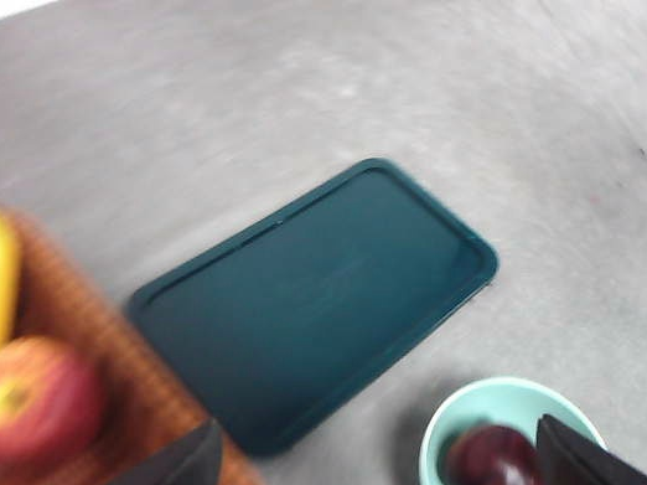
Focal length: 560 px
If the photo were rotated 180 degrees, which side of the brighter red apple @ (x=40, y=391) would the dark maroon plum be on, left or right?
left

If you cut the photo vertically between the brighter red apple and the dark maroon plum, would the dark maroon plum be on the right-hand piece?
yes

